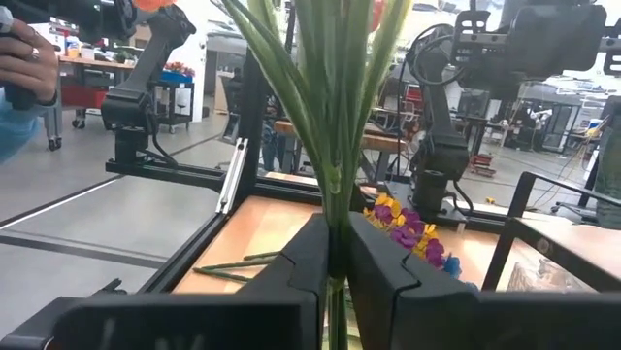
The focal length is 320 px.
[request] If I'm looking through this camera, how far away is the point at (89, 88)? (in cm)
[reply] 375.4cm
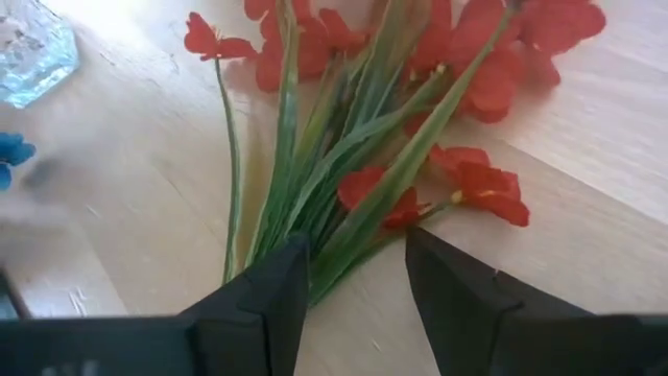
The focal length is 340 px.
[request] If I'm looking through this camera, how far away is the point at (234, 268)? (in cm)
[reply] 12.6cm
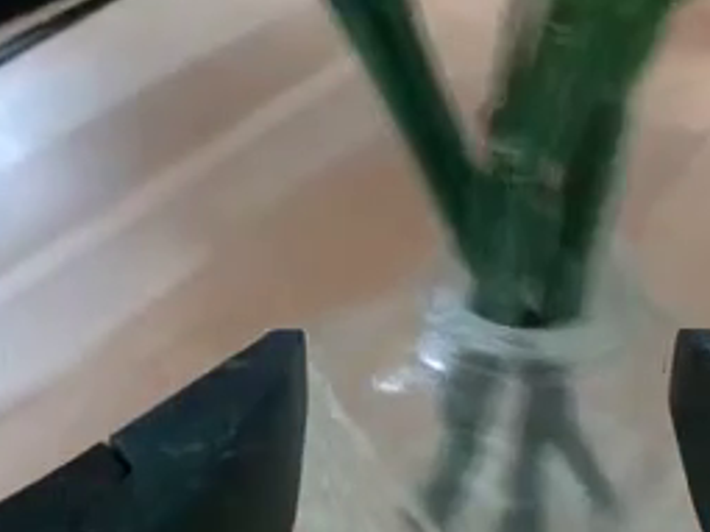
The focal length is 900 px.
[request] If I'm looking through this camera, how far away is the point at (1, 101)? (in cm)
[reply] 34.4cm
